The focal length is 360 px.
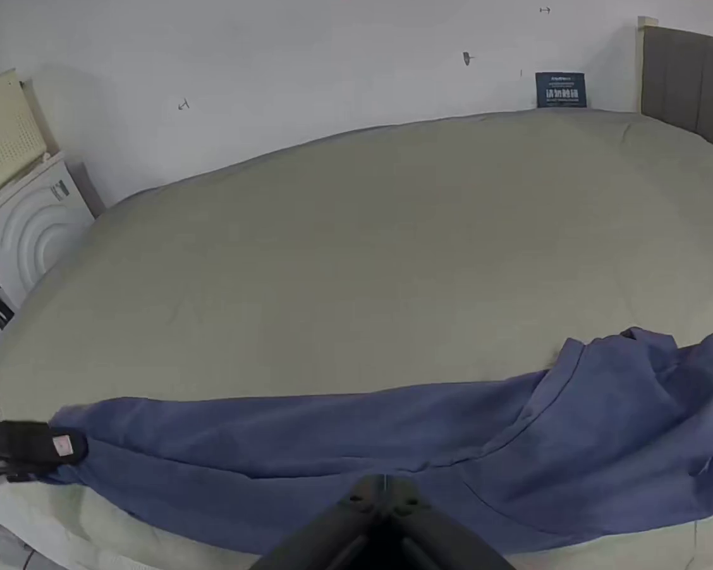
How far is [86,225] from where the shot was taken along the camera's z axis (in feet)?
4.15

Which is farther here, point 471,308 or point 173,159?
point 173,159

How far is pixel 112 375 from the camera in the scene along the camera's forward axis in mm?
442

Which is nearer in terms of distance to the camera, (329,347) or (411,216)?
(329,347)

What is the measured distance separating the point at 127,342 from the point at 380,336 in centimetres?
40.6

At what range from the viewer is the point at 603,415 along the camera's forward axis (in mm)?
191

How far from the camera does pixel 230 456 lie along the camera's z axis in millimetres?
278

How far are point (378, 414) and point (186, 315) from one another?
0.35 m

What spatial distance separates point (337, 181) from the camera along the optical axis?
0.76 meters

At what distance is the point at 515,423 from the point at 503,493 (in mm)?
51

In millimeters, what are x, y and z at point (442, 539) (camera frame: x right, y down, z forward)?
(18, 56, 65)

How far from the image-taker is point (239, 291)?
0.51 metres

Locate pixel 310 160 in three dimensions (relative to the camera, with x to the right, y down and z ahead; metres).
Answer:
(-0.130, -0.340, 0.948)

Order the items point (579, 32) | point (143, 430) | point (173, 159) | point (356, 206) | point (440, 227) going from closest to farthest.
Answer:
point (143, 430) → point (440, 227) → point (356, 206) → point (579, 32) → point (173, 159)

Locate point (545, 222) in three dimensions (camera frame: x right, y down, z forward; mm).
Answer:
(265, -94, 458)

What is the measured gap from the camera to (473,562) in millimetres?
56

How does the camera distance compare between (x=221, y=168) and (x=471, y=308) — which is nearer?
(x=471, y=308)

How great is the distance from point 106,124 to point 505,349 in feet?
5.38

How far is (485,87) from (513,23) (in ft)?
0.78

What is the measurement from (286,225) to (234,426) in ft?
1.34

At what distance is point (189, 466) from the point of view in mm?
270

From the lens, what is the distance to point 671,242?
360 mm

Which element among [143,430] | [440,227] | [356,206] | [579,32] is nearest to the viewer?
[143,430]
